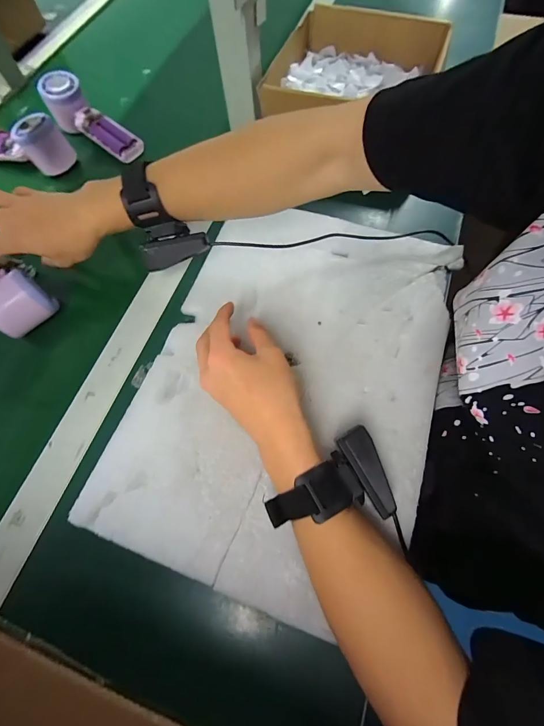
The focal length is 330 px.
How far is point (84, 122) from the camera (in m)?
0.466
